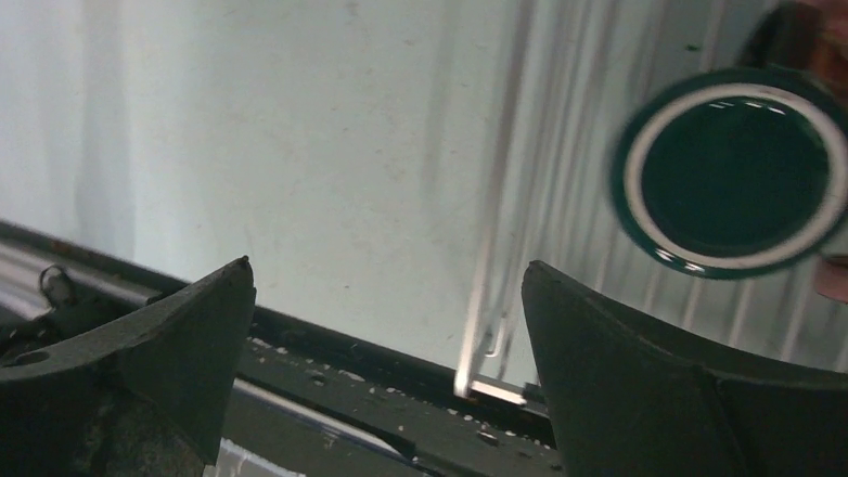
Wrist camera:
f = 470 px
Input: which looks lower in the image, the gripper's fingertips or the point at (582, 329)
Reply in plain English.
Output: The point at (582, 329) is lower in the image.
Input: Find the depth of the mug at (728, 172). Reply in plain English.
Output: The mug at (728, 172) lies at roughly 174 mm from the camera.
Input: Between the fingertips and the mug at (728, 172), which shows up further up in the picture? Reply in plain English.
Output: In the picture, the mug at (728, 172) appears further up.
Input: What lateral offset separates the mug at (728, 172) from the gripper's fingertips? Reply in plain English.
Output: For the fingers to line up with the mug at (728, 172), the hand should shift 128 mm to the right.
